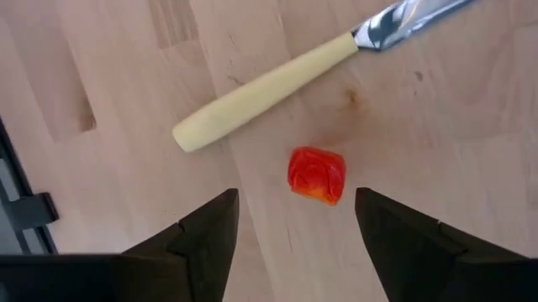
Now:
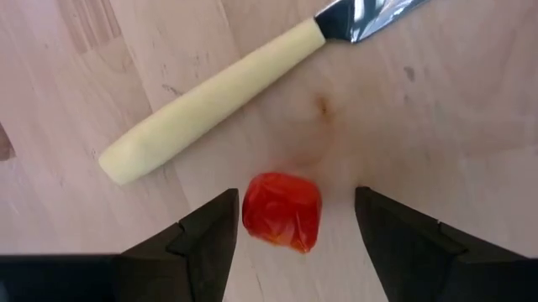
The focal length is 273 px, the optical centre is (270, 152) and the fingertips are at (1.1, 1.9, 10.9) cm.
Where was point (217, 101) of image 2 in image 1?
[272, 90]
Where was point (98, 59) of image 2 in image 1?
[177, 54]
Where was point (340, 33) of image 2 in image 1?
[369, 43]
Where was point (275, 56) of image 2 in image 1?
[319, 58]
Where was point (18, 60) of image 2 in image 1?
[112, 52]
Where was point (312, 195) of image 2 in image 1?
[339, 164]
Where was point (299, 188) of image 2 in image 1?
[330, 157]
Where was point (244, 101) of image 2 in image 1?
[291, 91]
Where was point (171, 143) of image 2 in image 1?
[234, 120]
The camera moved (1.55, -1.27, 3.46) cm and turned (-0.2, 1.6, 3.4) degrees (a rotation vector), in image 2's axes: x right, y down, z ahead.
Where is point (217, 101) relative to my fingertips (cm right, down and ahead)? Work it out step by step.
In image 1: (272, 90)
Lens distortion: small
Corrected for the turn = (272, 90) rotated by (0.2, -1.6, -3.4) degrees = (261, 89)
Disparity in x = 261 - 217 = 44 px
Pixels from centre = 261 - 270 = -9 px
Depth = (focal length × move right - pixels from centre × move ahead) / disparity = (273 × 1.55 - (-9) × 3.46) / 44 = (423.15 - (-31.14)) / 44 = 454.29 / 44 = 10.3 cm
Right of the camera = (x - centre x) × depth / focal length = (217 - 270) × 10.3 / 273 = -2.0 cm
Down from the camera = (y - centre y) × depth / focal length = (101 - 152) × 10.3 / 273 = -1.9 cm
Offset = (right, down, depth) - fingertips = (-2.0, -1.9, 10.3) - (1.1, 1.9, 10.9) = (-3.1, -3.8, -0.6) cm
Between the fingers? no
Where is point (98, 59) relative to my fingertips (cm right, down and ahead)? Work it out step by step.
In image 1: (177, 54)
Lens distortion: small
Corrected for the turn = (177, 54) rotated by (0.2, -1.6, -3.4) degrees = (163, 58)
Disparity in x = 163 - 98 = 65 px
Pixels from centre = 163 - 270 = -107 px
Depth = (focal length × move right - pixels from centre × move ahead) / disparity = (273 × 1.55 - (-107) × 3.46) / 65 = (423.15 - (-370.22)) / 65 = 793.37 / 65 = 12.2 cm
Right of the camera = (x - centre x) × depth / focal length = (98 - 270) × 12.2 / 273 = -7.7 cm
Down from the camera = (y - centre y) × depth / focal length = (59 - 152) × 12.2 / 273 = -4.2 cm
Offset = (right, down, depth) - fingertips = (-7.7, -4.2, 12.2) - (1.1, 1.9, 10.9) = (-8.8, -6.1, 1.3) cm
Between the fingers? no
